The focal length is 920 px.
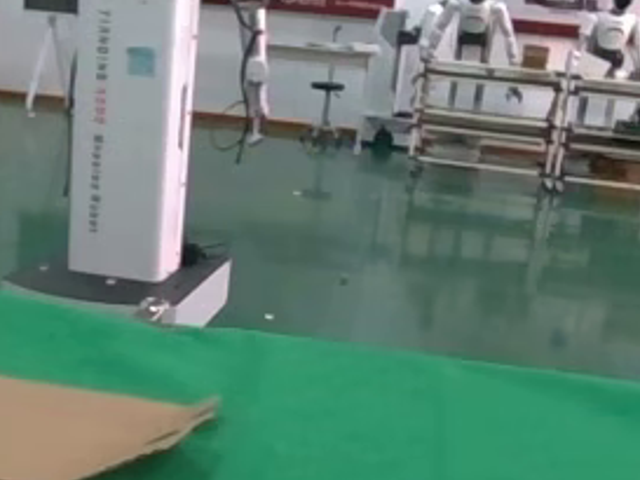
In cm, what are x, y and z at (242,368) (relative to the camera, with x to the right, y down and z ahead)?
(-6.2, 10.2, 72.1)

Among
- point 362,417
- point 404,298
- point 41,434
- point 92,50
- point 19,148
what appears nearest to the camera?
point 41,434

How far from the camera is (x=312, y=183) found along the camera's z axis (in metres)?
5.58

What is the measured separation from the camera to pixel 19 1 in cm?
685.4

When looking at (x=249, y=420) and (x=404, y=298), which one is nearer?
(x=249, y=420)

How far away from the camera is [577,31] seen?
6.40 meters

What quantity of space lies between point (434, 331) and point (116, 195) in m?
1.32

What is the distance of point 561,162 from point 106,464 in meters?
5.92

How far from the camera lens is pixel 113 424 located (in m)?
0.56

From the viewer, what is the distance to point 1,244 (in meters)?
3.87

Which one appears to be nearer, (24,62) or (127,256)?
(127,256)

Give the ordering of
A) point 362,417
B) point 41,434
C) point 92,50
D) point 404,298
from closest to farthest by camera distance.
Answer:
point 41,434
point 362,417
point 92,50
point 404,298

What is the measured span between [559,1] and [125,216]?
15.251ft

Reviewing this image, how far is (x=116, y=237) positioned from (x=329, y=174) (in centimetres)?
327.4

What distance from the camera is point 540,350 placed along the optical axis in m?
3.29

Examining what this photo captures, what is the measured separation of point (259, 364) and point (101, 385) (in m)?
0.13

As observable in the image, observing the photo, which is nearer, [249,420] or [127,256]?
[249,420]

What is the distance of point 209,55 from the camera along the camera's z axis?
6.40 meters

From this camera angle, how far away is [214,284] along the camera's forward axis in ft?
9.57

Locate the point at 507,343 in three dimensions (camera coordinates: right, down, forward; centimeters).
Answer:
(66.8, 37.3, 330.9)

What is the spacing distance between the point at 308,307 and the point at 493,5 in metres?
3.55

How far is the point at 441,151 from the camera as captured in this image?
6326 millimetres

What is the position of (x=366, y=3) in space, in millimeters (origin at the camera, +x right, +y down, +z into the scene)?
(318, -1642, 6572)
